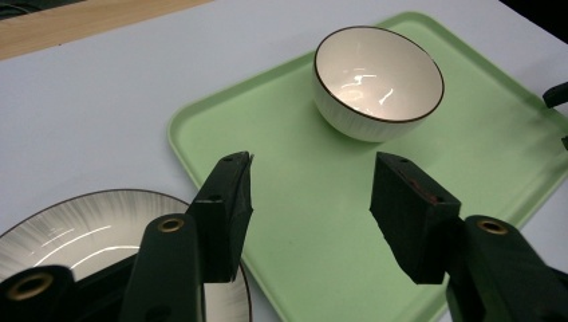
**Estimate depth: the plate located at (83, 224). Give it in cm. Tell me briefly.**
The distance from the camera to the plate located at (83, 224) is 21.1 cm.

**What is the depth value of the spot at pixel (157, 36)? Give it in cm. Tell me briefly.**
The z-distance from the camera to the spot at pixel (157, 36) is 33.2 cm.

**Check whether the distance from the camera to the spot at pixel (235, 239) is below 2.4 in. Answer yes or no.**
No

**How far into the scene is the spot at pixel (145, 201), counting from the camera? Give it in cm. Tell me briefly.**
Relative to the camera, the spot at pixel (145, 201) sits at a depth of 21.5 cm.

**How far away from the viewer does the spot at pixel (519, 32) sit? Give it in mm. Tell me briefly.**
From where the picture was taken, the spot at pixel (519, 32) is about 418 mm away.

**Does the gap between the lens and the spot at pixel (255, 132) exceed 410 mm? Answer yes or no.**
No

